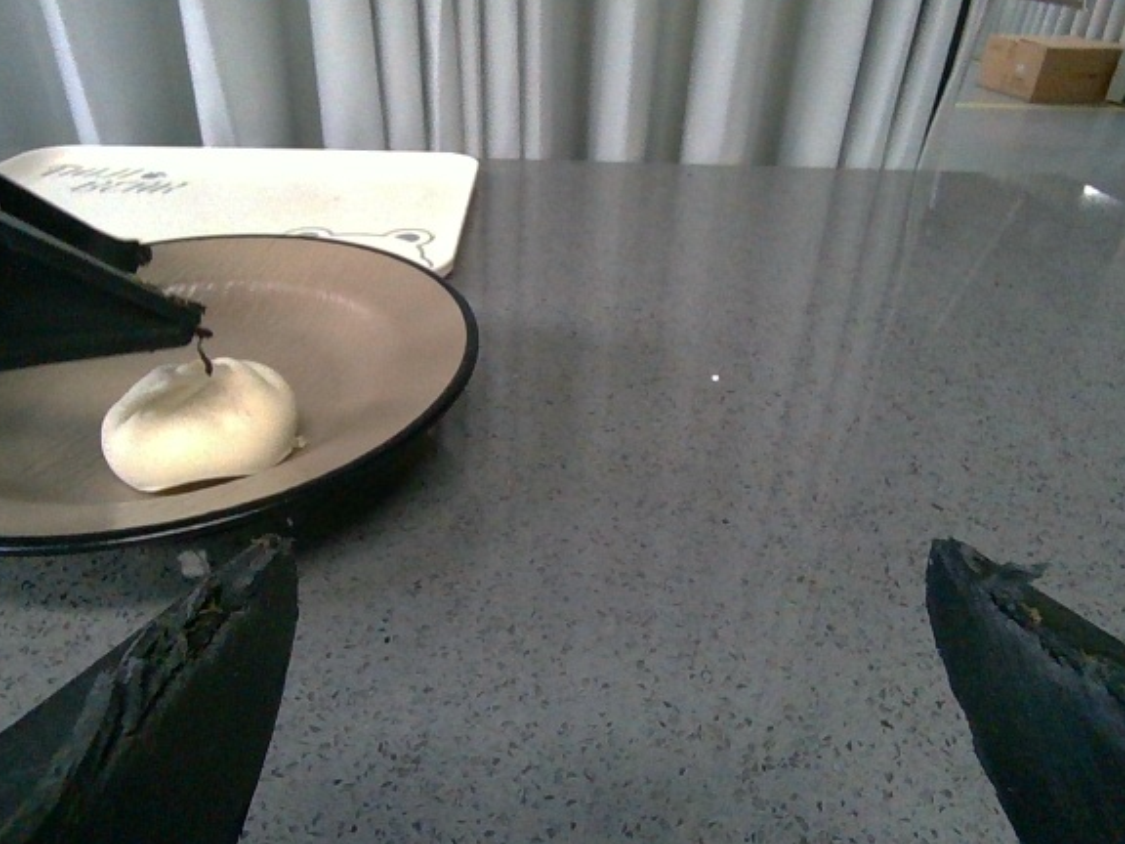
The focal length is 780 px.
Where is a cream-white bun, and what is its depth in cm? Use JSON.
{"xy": [186, 426], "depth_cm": 23.3}
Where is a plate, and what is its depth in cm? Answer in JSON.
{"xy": [372, 338], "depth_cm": 32.7}
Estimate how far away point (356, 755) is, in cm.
19.8
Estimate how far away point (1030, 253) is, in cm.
52.9
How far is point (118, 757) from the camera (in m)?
0.064
